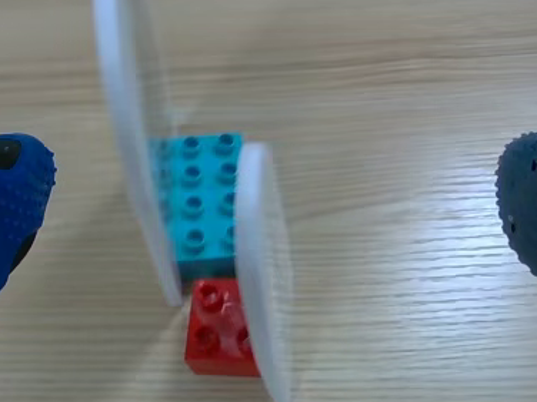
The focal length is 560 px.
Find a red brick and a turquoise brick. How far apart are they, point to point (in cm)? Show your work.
Red brick: at (222, 332), depth ≈ 20.8 cm
Turquoise brick: at (200, 197), depth ≈ 24.4 cm
Difference in the image plane ≈ 4.8 cm
Depth difference = 24.4 − 20.8 = 3.6 cm
Straight-line distance = √(difference in the image plane² + depth difference²) = √(4.8² + 3.6²) = 6.0 cm
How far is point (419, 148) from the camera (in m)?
0.275
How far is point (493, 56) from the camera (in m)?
0.308
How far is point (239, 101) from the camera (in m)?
0.305
